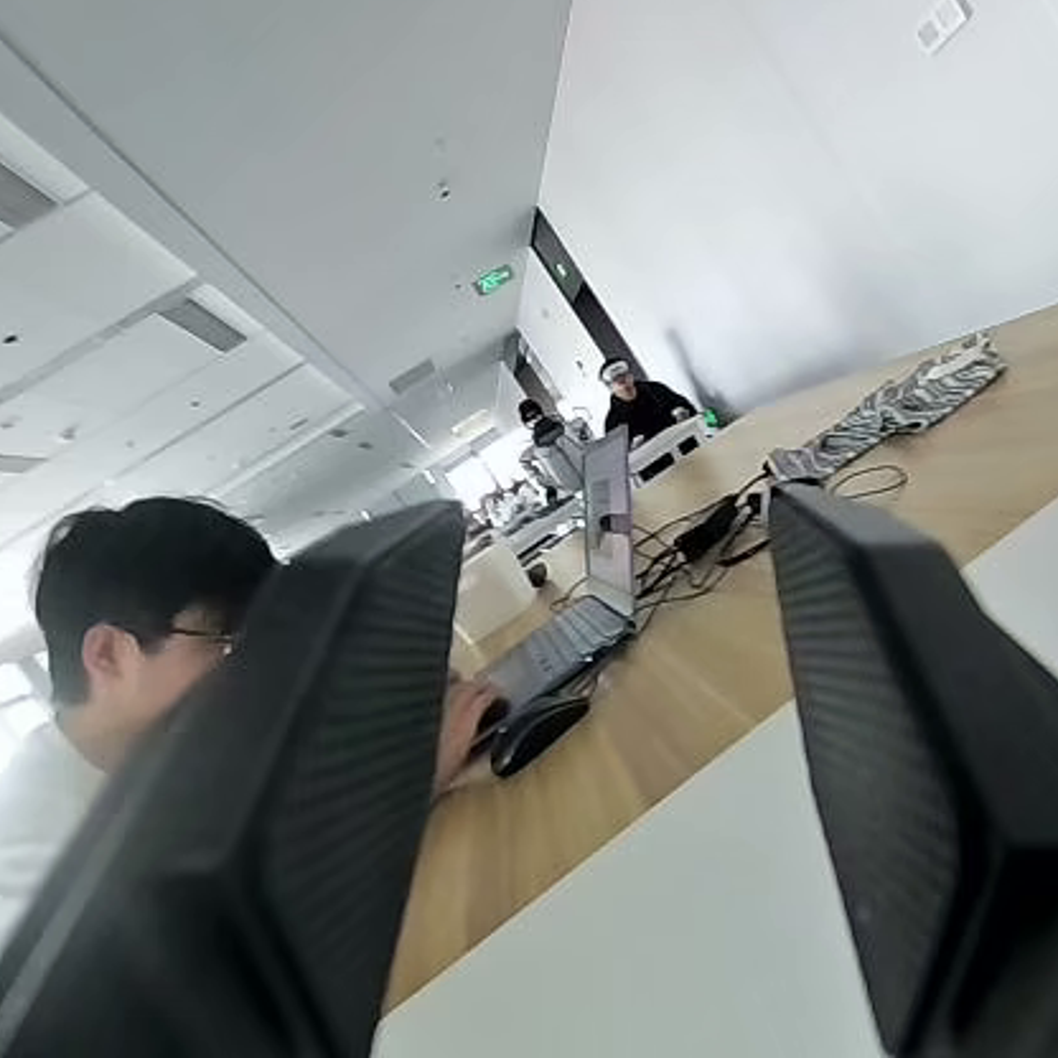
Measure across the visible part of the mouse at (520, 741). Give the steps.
Actual size: about 10.8 cm
Opposite edges: (491, 768), (571, 697)
Apparent size = sqrt((571 - 491)^2 + (768 - 697)^2) = 107 px
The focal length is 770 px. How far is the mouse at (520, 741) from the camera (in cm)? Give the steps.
Distance from the camera = focal length * actual size / apparent size = 770 * 10.8 / 107 = 77.7 cm
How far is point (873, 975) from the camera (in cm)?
7.0
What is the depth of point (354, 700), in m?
0.07
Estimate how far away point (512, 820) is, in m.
0.69
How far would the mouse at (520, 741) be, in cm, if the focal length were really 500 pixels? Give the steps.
Distance from the camera = focal length * actual size / apparent size = 500 * 10.8 / 107 = 50.5 cm
